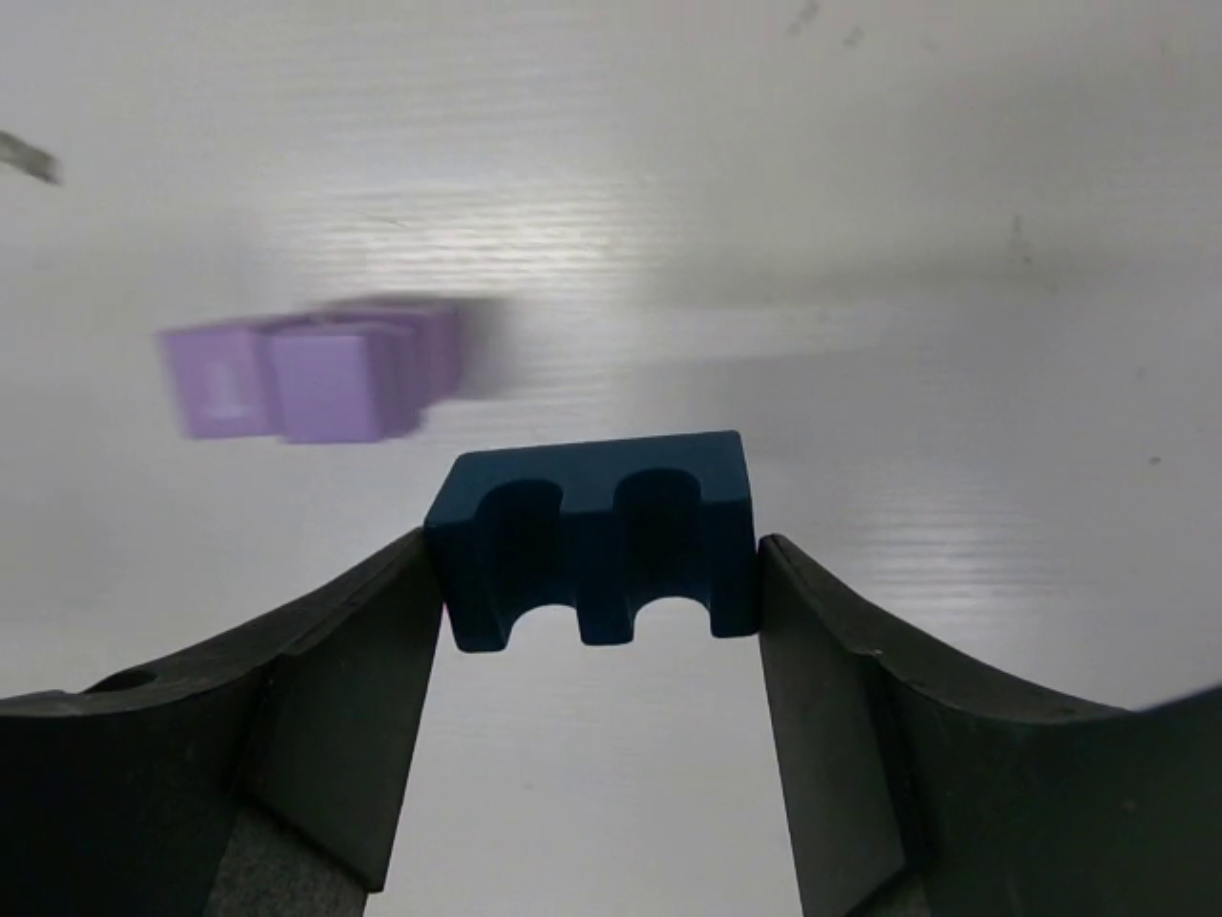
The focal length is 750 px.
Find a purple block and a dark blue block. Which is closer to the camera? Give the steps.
Purple block: pixel (340, 373), depth ≈ 19.0 cm
Dark blue block: pixel (613, 526), depth ≈ 13.4 cm
Depths: 13.4 < 19.0
Closer: dark blue block
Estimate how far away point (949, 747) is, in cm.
5.8
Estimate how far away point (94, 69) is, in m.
0.237
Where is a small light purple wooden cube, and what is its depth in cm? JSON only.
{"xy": [430, 316], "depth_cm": 22.3}
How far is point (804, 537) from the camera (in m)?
0.249
